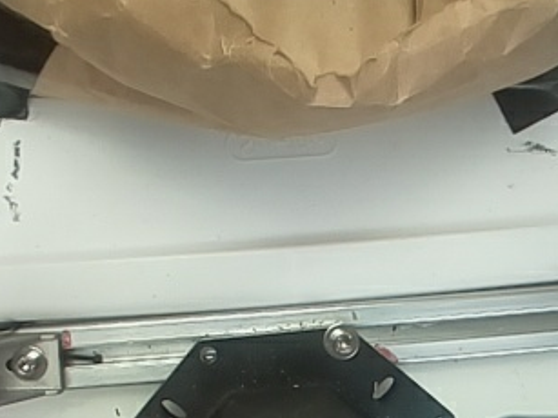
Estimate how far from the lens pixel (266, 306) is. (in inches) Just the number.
11.0

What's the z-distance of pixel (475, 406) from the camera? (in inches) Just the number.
11.2

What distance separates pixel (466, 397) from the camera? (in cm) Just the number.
28.5

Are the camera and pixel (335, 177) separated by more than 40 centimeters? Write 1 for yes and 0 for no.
0

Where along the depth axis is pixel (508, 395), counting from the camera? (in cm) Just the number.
28.7

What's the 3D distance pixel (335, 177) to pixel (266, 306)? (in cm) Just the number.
7.0

